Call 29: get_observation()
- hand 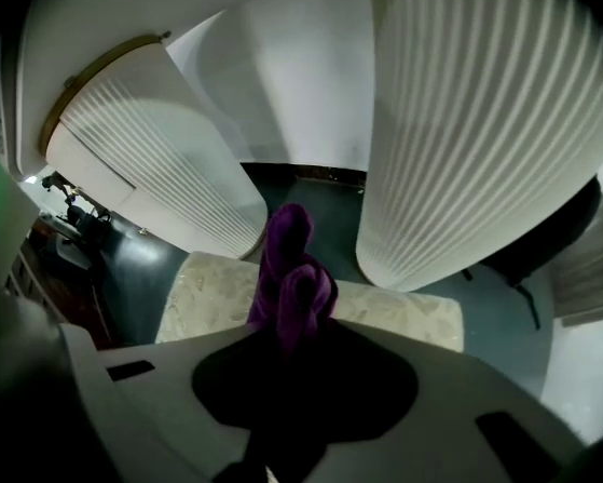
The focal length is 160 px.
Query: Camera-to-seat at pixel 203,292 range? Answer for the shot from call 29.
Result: The seat at pixel 203,292 appears at a camera distance of 16.4 cm.
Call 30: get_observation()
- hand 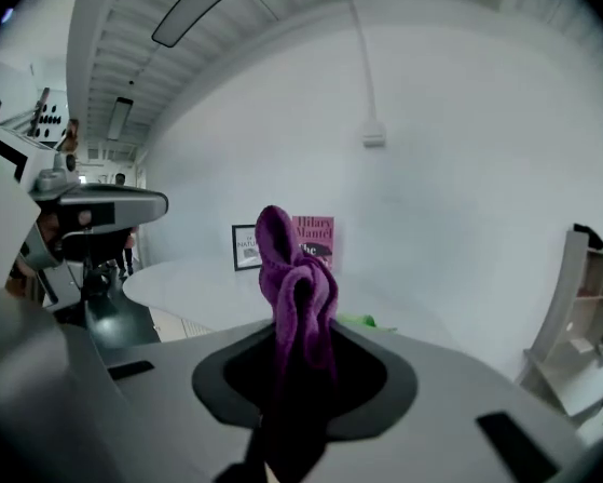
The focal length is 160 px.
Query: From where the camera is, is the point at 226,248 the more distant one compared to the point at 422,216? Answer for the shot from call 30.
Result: yes
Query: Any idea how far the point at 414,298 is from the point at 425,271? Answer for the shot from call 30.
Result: Between the point at 414,298 and the point at 425,271, the distance is 11.7 cm.
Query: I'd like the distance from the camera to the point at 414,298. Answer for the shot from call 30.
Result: From where the picture was taken, the point at 414,298 is about 54.1 cm away.
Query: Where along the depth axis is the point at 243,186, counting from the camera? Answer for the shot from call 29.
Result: In camera coordinates, the point at 243,186 has a depth of 55.0 cm.
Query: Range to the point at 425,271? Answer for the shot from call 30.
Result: The point at 425,271 lies at roughly 51.3 cm from the camera.
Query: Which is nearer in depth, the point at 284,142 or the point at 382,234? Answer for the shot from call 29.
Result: Depth-wise, of the point at 284,142 and the point at 382,234, the nearer is the point at 382,234.
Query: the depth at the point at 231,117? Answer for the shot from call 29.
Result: The point at 231,117 has a depth from the camera of 55.2 cm.
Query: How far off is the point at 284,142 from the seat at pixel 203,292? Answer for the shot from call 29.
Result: Taking depth into account, the seat at pixel 203,292 and the point at 284,142 are 64.0 cm apart.
